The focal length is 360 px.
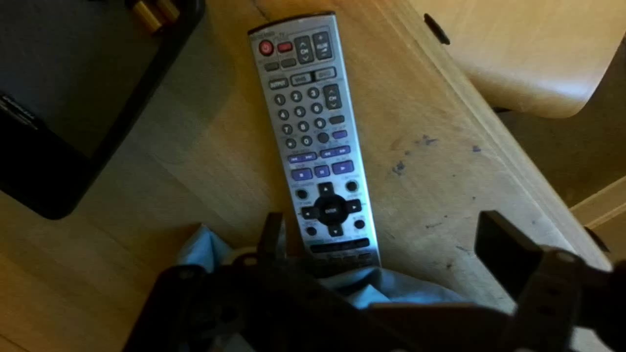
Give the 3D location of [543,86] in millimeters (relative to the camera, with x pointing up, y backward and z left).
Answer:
(138, -537, -341)

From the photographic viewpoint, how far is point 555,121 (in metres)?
0.962

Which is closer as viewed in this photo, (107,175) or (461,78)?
(461,78)

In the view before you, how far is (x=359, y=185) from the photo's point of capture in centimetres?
22.7

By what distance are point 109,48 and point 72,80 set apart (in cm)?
3.6

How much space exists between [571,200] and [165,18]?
1.204 m

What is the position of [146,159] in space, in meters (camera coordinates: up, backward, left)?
(0.014, -0.256, 0.120)

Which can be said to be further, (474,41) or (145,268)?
(474,41)

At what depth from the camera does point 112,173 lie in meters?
0.264

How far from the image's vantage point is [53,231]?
0.955 feet

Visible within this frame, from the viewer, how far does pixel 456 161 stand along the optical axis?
23.6 cm

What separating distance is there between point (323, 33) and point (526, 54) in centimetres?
45.2

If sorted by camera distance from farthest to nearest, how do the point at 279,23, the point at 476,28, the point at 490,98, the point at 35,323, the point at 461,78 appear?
1. the point at 490,98
2. the point at 476,28
3. the point at 35,323
4. the point at 461,78
5. the point at 279,23

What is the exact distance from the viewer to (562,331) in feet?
0.254

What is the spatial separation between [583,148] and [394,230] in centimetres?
99.4

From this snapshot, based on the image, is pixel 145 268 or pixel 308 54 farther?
pixel 145 268

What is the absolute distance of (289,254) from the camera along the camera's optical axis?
0.277m

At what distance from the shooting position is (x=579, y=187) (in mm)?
1032

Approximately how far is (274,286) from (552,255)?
3.60 inches

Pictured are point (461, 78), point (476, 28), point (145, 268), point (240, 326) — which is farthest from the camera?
point (476, 28)

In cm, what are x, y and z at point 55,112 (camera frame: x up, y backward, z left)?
(4.4, -24.0, 17.4)

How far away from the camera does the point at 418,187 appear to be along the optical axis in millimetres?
247

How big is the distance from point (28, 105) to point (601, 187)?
1282 mm
